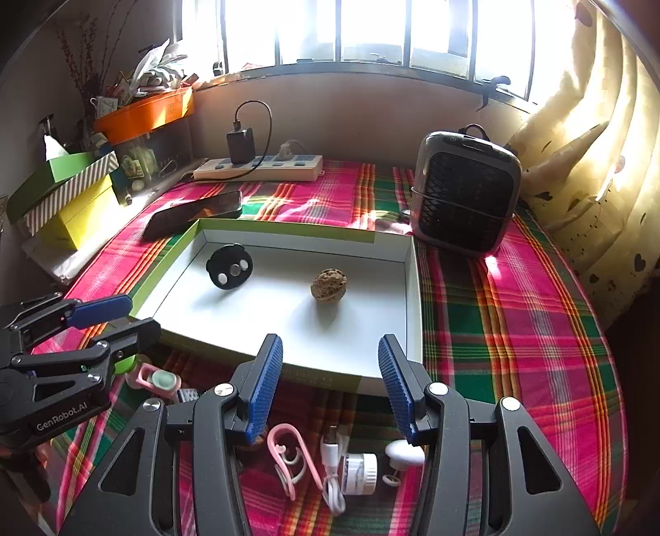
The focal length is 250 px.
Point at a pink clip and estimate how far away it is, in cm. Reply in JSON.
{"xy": [278, 451], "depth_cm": 12.3}
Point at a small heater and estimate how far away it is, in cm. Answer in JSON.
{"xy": [466, 189], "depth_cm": 21.9}
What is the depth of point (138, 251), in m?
0.286
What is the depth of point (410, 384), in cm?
7.9
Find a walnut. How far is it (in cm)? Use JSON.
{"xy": [328, 287], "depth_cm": 20.6}
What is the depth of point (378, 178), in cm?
42.9
